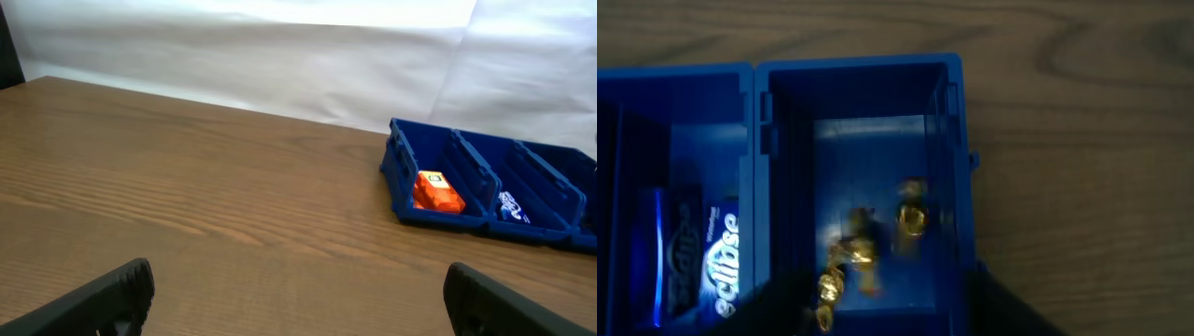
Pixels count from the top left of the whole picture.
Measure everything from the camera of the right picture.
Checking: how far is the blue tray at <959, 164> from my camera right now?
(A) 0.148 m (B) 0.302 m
A
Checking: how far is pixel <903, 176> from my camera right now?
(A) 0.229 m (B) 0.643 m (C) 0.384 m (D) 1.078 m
A
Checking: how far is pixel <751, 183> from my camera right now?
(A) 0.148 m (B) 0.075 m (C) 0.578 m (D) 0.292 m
A
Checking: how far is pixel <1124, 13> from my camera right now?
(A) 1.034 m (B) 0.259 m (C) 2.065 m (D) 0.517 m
B
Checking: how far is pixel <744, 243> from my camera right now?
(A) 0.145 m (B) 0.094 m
A
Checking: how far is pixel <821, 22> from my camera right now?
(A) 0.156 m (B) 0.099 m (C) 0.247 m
C
